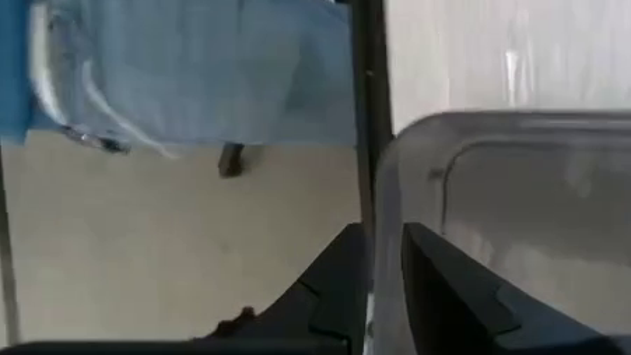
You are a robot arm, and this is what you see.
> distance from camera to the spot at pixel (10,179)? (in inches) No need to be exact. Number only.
53
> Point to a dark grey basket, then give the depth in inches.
(577,243), 8 in
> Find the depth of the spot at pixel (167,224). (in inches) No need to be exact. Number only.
44
